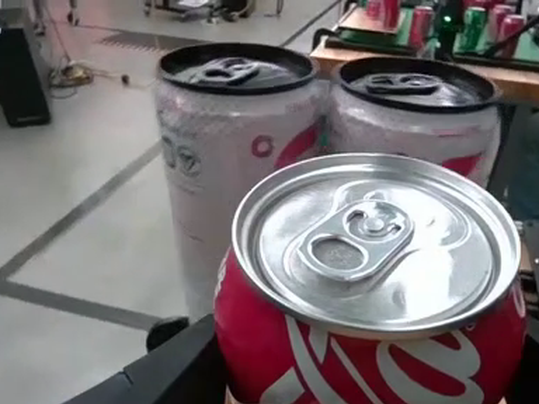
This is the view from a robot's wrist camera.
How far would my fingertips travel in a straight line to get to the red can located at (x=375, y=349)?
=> 34mm away.
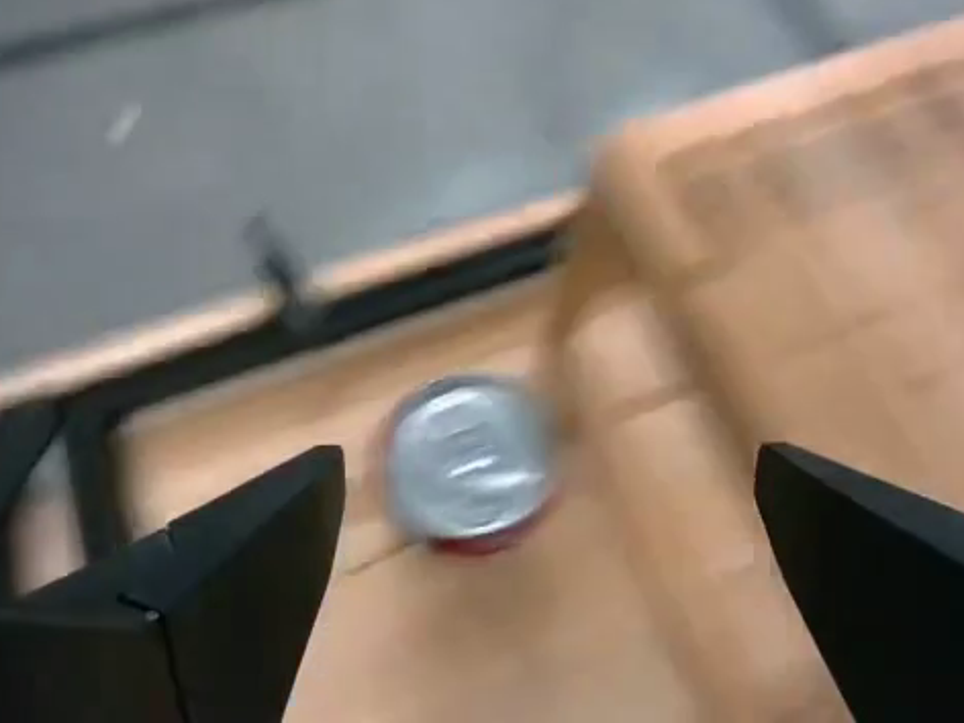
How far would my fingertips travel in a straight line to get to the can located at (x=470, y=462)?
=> 107mm away.
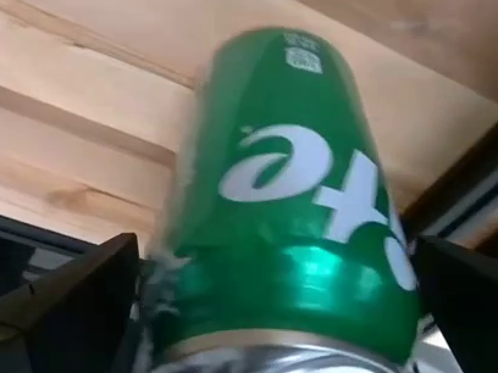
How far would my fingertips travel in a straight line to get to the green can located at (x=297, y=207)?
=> 29mm away.
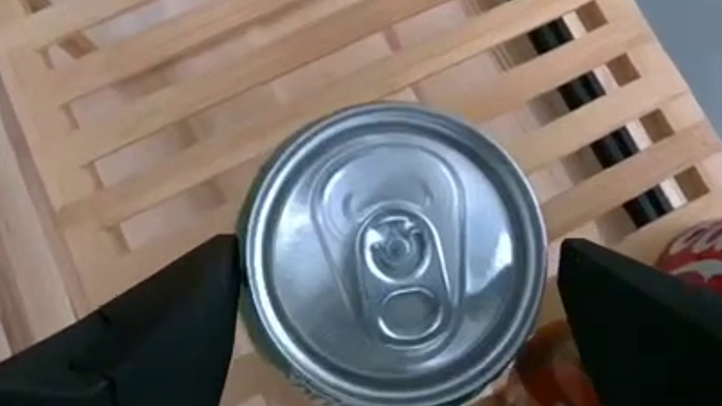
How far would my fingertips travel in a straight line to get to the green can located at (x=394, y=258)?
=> 5mm away.
